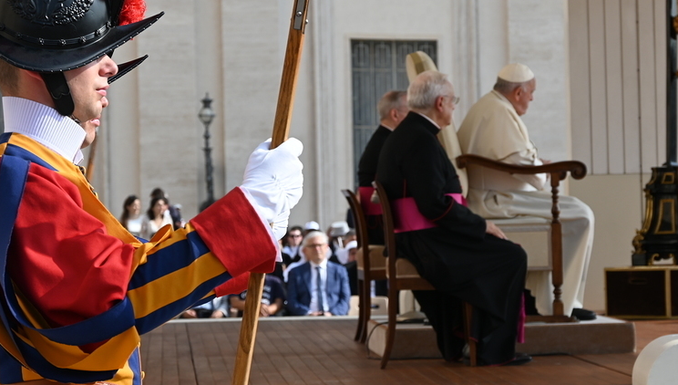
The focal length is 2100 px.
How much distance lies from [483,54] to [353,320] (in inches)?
810

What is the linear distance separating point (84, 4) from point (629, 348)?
26.6 ft

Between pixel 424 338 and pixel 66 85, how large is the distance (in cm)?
766

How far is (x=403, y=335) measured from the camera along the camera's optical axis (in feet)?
35.6

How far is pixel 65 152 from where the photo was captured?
3.45 metres

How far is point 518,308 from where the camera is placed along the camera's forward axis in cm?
1037

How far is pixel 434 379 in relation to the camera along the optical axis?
9.51 m

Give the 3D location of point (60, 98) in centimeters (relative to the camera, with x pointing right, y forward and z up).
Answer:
(-45, 341, 15)

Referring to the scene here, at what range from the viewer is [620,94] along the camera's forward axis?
18.8 meters

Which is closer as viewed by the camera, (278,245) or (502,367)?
(278,245)

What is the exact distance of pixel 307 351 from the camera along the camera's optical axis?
37.7 ft

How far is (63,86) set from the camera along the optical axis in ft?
11.1

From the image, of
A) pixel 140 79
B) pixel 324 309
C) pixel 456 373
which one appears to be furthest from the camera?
pixel 140 79

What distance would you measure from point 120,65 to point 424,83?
22.7 ft

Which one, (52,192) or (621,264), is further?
(621,264)

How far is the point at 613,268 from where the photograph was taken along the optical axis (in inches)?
579

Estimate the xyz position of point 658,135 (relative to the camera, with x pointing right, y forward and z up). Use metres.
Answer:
(2.83, 18.59, 0.50)

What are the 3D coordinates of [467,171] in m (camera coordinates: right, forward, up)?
(0.74, 12.09, 0.12)

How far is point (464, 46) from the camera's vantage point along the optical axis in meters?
34.9

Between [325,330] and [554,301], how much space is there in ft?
8.27

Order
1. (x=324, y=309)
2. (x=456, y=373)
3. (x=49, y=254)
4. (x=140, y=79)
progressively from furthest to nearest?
(x=140, y=79) > (x=324, y=309) > (x=456, y=373) > (x=49, y=254)

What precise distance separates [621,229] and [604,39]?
1876 mm
